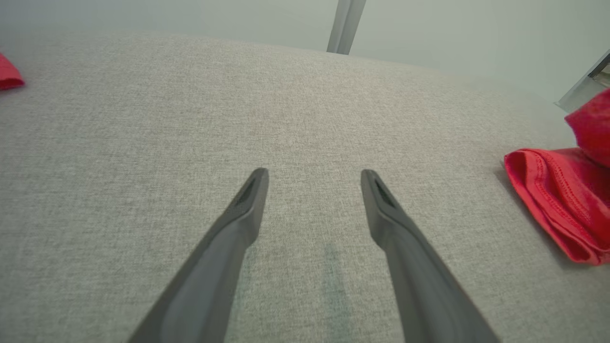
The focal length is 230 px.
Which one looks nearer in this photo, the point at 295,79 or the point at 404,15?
the point at 295,79

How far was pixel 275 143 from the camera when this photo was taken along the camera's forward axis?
0.603 feet

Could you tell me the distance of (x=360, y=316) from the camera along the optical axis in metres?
0.119

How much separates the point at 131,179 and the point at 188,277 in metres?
0.112

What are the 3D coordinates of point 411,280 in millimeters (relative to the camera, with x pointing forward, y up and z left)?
(63, -32, -29)

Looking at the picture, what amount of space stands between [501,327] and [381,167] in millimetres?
123

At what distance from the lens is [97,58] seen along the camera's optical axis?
0.738ft

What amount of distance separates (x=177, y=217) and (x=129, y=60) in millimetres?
199

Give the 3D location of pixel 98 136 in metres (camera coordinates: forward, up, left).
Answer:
(0.156, 0.018, 0.143)

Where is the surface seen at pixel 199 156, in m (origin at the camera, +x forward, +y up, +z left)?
(0.162, 0.005, 0.073)

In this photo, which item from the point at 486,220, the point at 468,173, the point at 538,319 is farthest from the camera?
the point at 468,173

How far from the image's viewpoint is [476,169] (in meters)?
0.212

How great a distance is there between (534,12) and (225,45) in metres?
0.930

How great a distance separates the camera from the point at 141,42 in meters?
0.271

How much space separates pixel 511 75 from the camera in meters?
0.814

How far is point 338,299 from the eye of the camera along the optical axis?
12.2cm

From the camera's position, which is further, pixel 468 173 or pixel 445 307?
pixel 468 173

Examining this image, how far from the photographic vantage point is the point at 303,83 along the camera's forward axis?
26.0 cm

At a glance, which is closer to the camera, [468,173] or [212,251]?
[212,251]

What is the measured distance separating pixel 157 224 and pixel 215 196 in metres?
0.034

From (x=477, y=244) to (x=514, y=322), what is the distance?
0.049 m

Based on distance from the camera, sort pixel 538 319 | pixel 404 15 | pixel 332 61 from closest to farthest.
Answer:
pixel 538 319 → pixel 332 61 → pixel 404 15

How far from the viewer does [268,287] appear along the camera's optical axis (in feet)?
0.389
